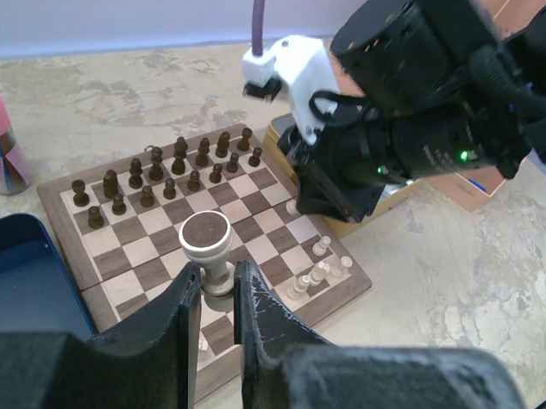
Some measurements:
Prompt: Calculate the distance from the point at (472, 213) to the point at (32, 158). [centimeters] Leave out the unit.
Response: 64

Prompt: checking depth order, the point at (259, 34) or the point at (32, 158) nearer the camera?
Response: point at (259, 34)

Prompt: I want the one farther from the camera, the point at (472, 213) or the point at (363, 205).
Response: point at (472, 213)

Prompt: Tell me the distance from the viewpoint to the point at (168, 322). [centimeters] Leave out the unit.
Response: 8

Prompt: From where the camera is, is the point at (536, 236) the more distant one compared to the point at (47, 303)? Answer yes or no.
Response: Yes

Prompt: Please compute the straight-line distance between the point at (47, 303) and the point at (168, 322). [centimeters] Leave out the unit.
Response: 34

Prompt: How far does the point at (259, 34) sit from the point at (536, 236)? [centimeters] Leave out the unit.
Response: 57

